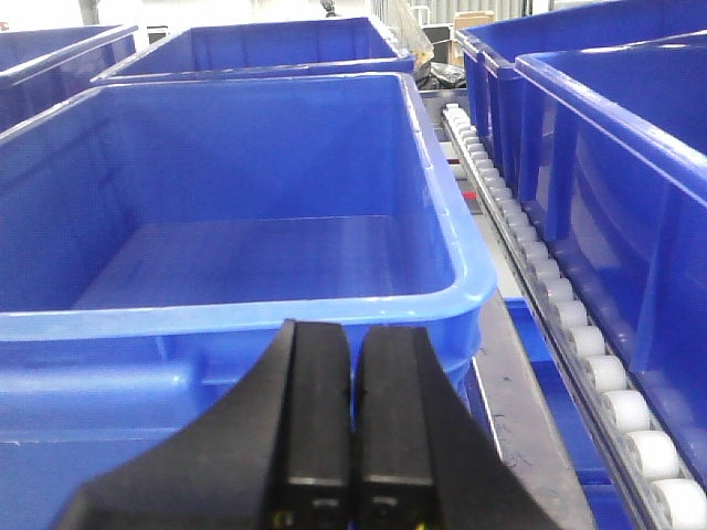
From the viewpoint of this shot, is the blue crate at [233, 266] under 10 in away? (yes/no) No
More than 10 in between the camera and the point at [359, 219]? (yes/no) Yes
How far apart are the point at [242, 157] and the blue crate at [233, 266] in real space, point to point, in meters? 0.125 m
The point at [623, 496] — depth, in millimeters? 340 mm
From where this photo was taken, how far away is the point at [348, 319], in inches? 7.2 in
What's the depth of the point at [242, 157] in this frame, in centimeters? 58.6 cm
